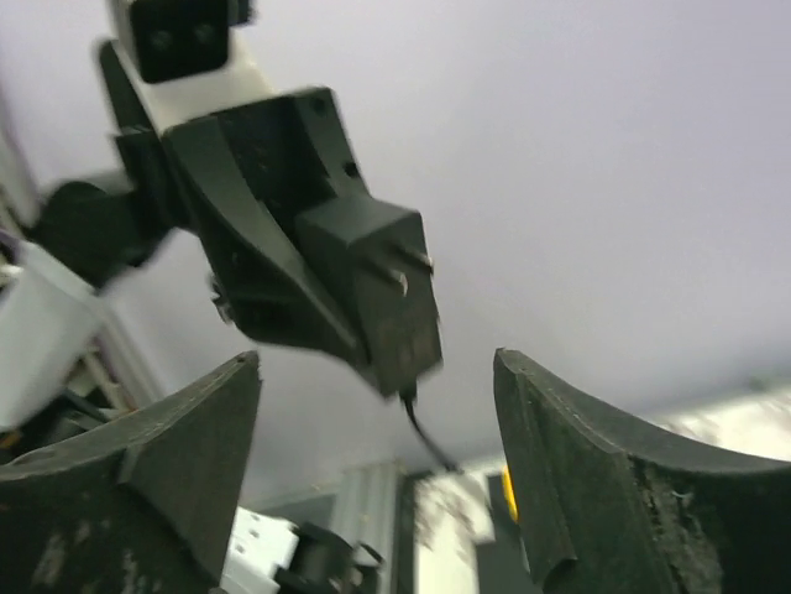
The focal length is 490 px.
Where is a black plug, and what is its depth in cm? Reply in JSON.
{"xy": [361, 241], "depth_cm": 16.0}
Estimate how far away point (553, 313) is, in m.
0.651
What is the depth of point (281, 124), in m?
0.226
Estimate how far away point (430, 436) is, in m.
0.727
